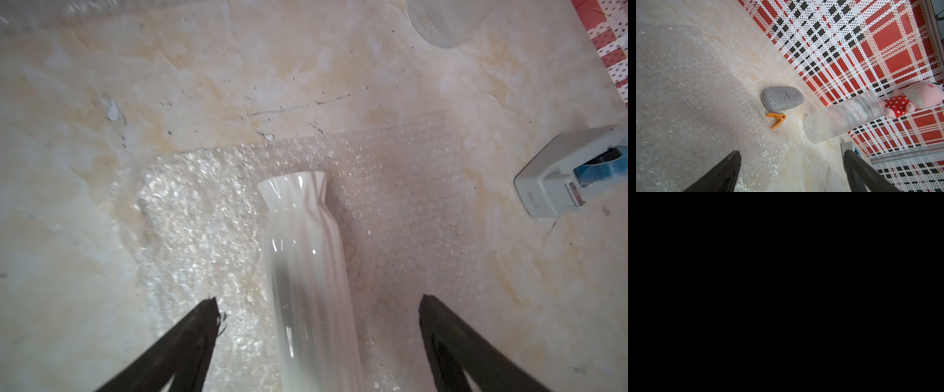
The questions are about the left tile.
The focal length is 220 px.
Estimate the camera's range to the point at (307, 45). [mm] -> 211 millimeters.
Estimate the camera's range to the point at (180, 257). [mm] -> 170 millimeters.
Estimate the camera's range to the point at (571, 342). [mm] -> 262 millimeters.
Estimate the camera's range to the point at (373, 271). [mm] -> 209 millimeters.
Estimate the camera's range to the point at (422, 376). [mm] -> 212 millimeters.
